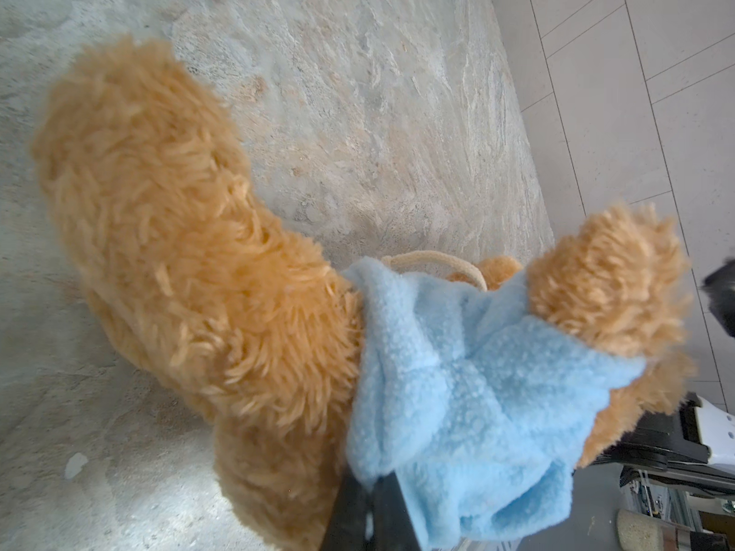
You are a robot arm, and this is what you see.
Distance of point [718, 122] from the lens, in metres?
Depth: 0.482 meters.
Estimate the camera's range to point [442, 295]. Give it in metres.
I'd estimate 0.090 meters.
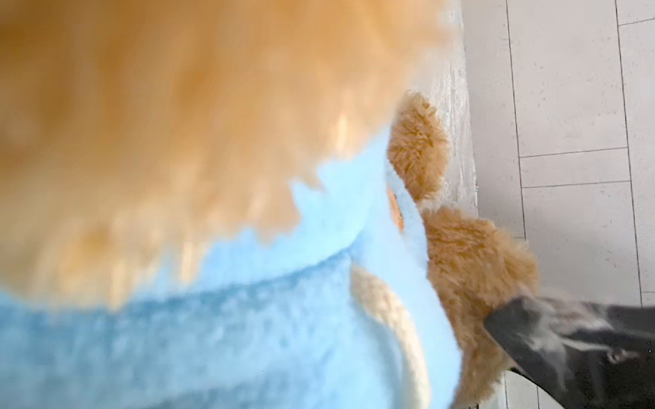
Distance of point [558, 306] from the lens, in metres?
Depth: 0.135 meters.
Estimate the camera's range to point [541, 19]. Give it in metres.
I'd estimate 0.651 meters.
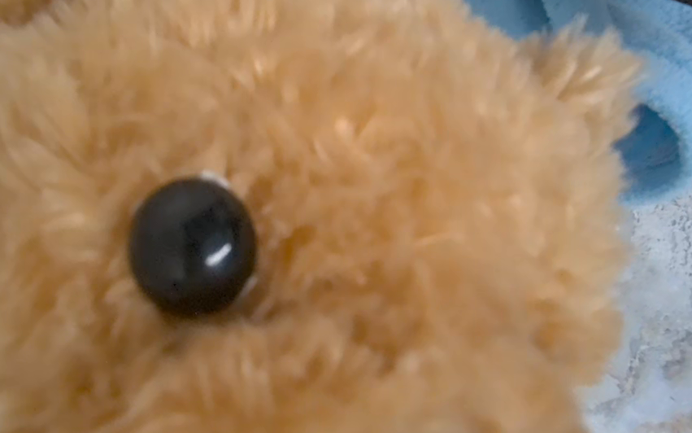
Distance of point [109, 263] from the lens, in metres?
Depth: 0.059 meters.
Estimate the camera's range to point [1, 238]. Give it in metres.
I'd estimate 0.061 meters.
